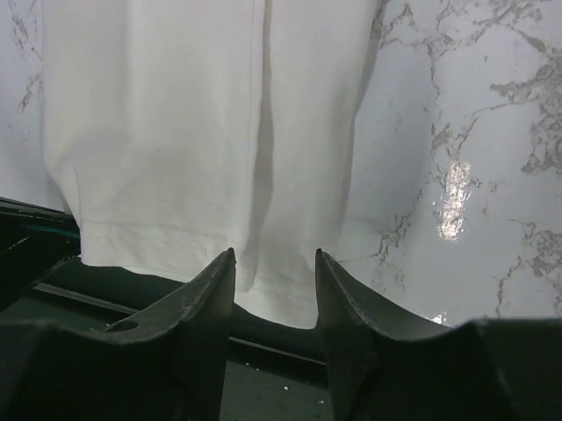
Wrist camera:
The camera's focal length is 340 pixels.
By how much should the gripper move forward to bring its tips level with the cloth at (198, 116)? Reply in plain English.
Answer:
Only counting the approach direction, the cloth at (198, 116) is forward of the fingertip plane by 6.8 cm.
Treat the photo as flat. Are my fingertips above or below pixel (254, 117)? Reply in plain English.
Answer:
The fingertips appear below pixel (254, 117) in the photo.
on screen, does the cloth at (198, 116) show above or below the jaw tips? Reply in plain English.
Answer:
In the picture, the cloth at (198, 116) is above the jaw tips.
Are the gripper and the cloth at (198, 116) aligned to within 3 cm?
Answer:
no
